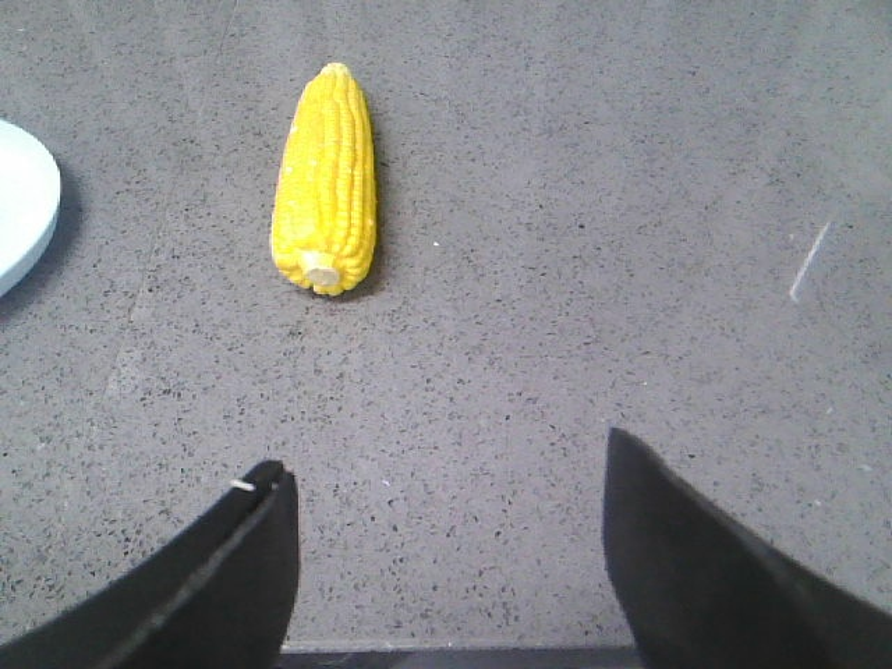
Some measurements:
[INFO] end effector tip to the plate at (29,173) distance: 15 inches
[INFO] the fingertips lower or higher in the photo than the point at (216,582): higher
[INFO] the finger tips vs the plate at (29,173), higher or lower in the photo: lower
